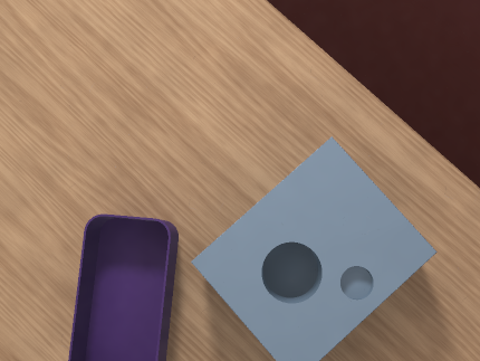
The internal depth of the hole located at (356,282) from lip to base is 0.011m.
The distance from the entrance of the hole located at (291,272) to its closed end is 0.050m.
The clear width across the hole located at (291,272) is 0.048m.
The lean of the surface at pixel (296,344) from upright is 90°.
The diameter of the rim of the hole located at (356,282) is 0.026m.
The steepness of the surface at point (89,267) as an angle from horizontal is 90°.
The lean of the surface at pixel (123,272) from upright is 90°.
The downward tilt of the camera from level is 84°.
